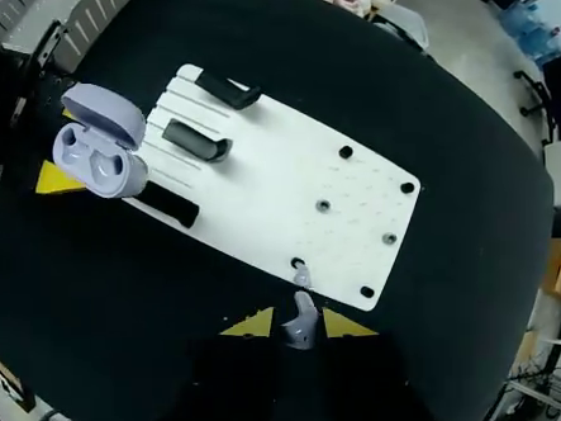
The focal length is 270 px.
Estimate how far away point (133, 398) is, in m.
0.214
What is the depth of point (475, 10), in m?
1.471
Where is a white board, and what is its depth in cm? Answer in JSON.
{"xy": [258, 198], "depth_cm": 25.0}
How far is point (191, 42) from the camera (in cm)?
25.4
